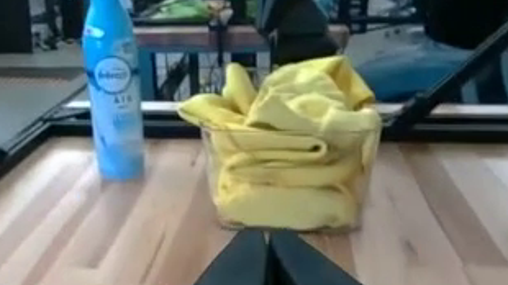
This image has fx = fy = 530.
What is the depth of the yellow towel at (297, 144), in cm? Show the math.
True span ≈ 15.5 cm
Edge pixels: (210, 151), (377, 138)
Span in pixels = √((377 - 210)² + (151 - 138)²) = 168 px
Depth = focal length · true span / span in pixels = 530 · 15.5 / 168 = 48.9 cm
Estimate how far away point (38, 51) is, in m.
5.37
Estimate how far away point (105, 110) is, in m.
0.61
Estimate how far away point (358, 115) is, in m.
0.47
